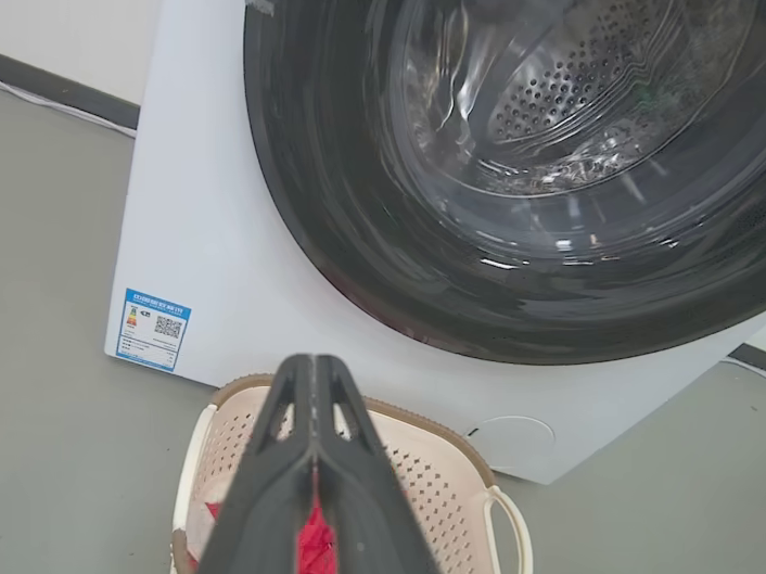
### If you guide a person sharing the camera's view toward the white washing machine at (532, 136) by clock directions, with 12 straight ahead, is it closer to 9 o'clock or 3 o'clock?
3 o'clock

### In photo terms, if a rope tied to the white washing machine at (532, 136) is pulled rightwards, does the white washing machine at (532, 136) move toward the centre or away from the centre?
away from the centre

